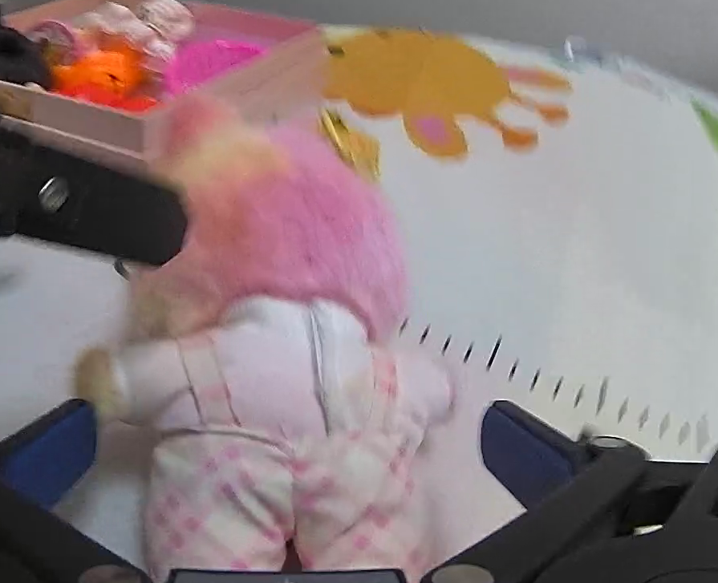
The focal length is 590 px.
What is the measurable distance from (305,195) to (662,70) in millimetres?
1142

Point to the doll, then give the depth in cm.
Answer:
(278, 300), 15.0 cm

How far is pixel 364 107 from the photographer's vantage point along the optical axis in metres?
0.425

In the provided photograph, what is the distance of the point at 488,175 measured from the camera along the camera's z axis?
14.52 inches

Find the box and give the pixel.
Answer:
[134, 107]

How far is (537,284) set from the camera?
0.289 m

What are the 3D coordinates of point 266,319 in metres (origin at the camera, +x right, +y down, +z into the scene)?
(-0.022, 0.007, 0.146)

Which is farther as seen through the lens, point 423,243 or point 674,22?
point 674,22

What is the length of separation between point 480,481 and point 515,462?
78mm

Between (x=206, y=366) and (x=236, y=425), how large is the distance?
16 millimetres

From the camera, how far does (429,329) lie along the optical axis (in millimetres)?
250

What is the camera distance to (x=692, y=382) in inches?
9.70

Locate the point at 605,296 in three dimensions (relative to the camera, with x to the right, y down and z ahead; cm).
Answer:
(12.5, 0.3, 28.8)

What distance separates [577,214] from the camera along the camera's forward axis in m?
0.342

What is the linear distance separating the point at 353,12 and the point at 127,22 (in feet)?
3.088

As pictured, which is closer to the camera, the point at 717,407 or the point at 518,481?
the point at 518,481

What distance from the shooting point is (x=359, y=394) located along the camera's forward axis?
14.5cm

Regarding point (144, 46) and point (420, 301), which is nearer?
point (420, 301)

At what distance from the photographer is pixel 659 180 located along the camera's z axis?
0.375 metres
